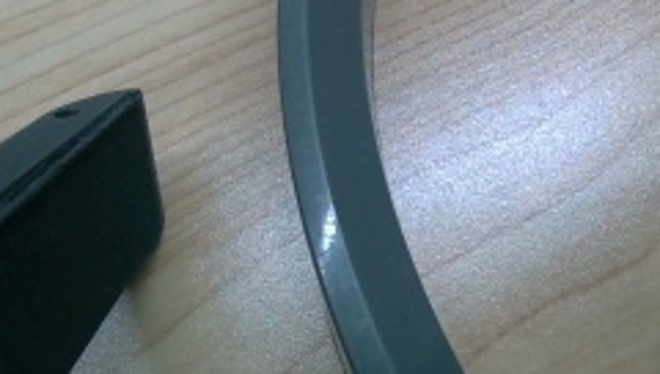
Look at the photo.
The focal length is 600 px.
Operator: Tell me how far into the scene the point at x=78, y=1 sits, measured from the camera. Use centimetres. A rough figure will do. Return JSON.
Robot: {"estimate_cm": 11}
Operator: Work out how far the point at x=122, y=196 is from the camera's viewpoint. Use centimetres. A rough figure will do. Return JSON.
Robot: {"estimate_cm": 8}
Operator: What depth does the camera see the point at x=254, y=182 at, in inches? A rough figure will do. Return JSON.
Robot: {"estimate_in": 4}
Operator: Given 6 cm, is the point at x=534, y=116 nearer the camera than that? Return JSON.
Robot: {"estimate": false}
